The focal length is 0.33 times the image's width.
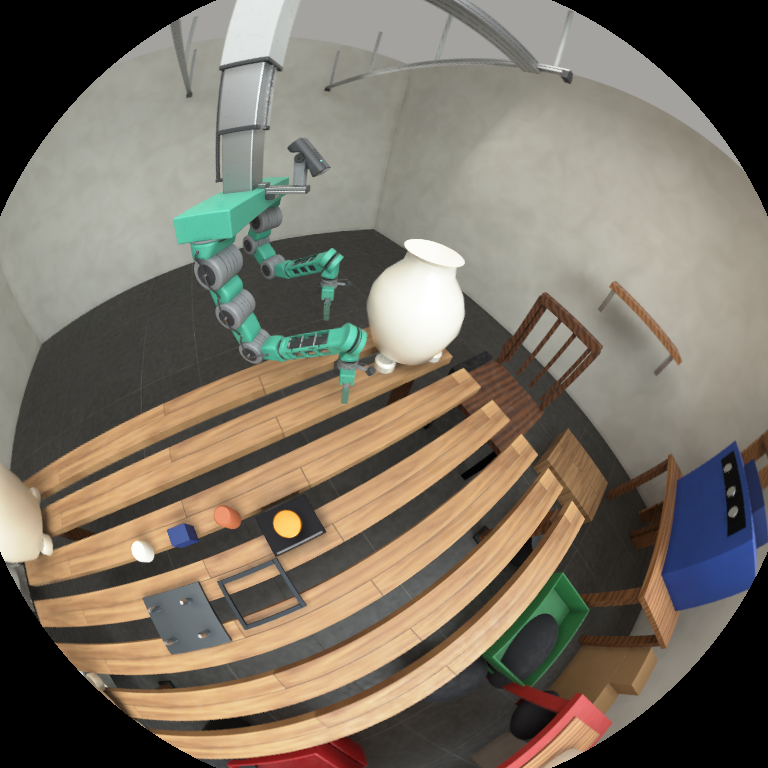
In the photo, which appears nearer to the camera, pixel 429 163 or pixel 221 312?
pixel 221 312

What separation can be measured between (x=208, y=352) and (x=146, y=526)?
167.7 centimetres

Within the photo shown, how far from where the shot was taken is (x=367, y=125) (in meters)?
2.356

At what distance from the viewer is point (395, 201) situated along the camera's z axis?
3.392m

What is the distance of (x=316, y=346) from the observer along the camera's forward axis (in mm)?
727

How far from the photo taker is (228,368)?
5.739ft

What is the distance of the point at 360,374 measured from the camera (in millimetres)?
1038

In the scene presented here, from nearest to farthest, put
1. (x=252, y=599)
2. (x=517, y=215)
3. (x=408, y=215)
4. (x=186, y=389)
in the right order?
(x=252, y=599) < (x=186, y=389) < (x=517, y=215) < (x=408, y=215)

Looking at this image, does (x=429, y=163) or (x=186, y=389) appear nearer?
(x=186, y=389)

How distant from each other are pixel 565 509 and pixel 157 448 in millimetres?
2427

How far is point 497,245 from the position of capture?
2447 millimetres

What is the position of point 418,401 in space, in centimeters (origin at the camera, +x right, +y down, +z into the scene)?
(13.9, 7.1, 101.1)

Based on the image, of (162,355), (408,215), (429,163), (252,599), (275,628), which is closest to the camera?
(275,628)

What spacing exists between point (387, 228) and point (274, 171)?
2.154 meters

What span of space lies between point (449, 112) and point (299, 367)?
3.759 m

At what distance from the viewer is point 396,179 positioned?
3.138 m

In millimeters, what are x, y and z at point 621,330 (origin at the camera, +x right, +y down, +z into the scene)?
(2285, -515, 1627)

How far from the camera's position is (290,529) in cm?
55.8

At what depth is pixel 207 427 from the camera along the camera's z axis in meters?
1.431

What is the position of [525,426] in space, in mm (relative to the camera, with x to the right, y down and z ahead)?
(855, 257, 1349)

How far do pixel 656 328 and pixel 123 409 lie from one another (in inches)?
161.63

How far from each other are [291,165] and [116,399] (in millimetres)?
3519

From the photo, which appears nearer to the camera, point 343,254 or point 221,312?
point 221,312
